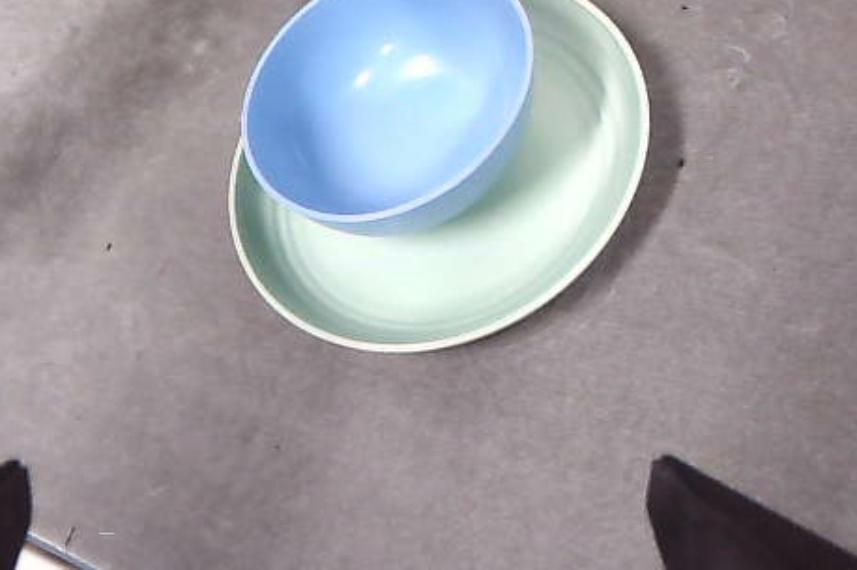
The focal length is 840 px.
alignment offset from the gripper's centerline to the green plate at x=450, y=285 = Right 5cm; down 6cm.
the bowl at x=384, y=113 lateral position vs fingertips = Right 2cm.
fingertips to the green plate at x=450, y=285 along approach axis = 25cm.
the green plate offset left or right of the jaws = Right 5cm.
